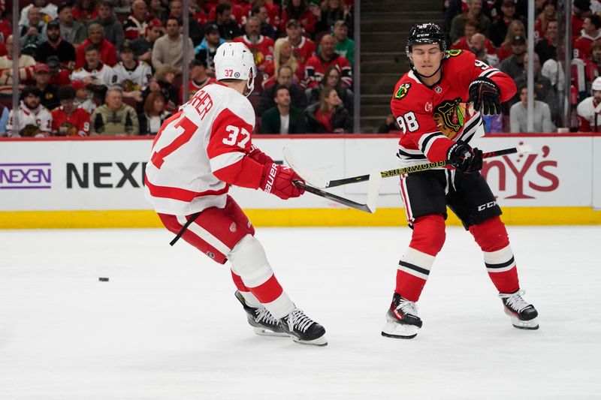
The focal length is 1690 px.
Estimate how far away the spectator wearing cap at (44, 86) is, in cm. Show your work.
Opposite edges: (37, 62), (53, 108)
True span ~ 40.7 cm
Span in pixels = sqrt((53 - 37)**2 + (108 - 62)**2) = 49 px
Distance from the camera = focal length * true span / span in pixels = 1690 * 40.7 / 49 = 1403.7 cm
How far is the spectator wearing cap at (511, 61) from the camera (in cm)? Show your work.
Opposite edges: (525, 38), (506, 73)
True span ~ 32.1 cm
Span in pixels = sqrt((525 - 506)**2 + (73 - 38)**2) = 40 px
Distance from the camera = focal length * true span / span in pixels = 1690 * 32.1 / 40 = 1356.2 cm
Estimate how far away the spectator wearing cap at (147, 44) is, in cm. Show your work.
Opposite edges: (156, 19), (137, 59)
True span ~ 37.7 cm
Span in pixels = sqrt((156 - 137)**2 + (59 - 19)**2) = 44 px
Distance from the camera = focal length * true span / span in pixels = 1690 * 37.7 / 44 = 1448.0 cm
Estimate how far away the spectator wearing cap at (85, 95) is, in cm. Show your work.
Opposite edges: (82, 82), (90, 114)
True span ~ 27.0 cm
Span in pixels = sqrt((90 - 82)**2 + (114 - 82)**2) = 33 px
Distance from the camera = focal length * true span / span in pixels = 1690 * 27.0 / 33 = 1382.7 cm
